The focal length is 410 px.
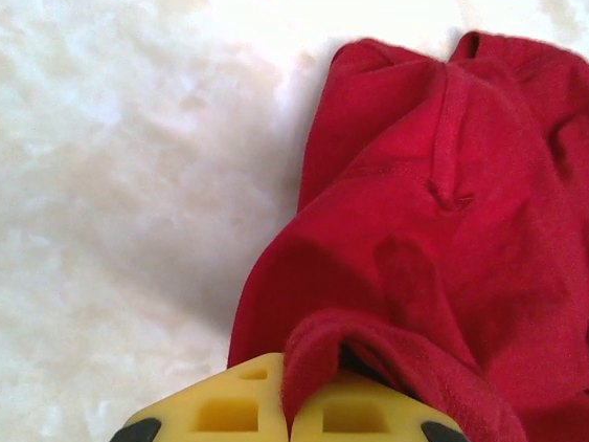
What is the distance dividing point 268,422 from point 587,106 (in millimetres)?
315

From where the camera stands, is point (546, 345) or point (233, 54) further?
point (233, 54)

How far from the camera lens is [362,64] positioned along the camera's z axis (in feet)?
0.799

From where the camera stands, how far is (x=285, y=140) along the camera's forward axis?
0.234 meters

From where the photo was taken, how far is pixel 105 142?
20.2 centimetres

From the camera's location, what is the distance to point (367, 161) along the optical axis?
0.183 meters

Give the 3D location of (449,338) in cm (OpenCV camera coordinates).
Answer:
(6.9, 5.2, 18.2)

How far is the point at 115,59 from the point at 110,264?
0.356 ft

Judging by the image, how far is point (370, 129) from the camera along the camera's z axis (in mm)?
210

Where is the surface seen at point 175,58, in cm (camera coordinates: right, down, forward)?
(-6.6, -8.9, 22.5)

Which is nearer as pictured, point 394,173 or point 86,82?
point 394,173

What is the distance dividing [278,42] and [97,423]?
22.2cm

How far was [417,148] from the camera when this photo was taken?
0.619 feet

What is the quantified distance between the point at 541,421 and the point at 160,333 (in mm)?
194

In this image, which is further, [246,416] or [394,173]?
[394,173]

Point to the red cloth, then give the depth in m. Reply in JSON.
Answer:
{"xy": [431, 234], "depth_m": 0.198}

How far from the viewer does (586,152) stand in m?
0.272

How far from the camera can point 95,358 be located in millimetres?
177
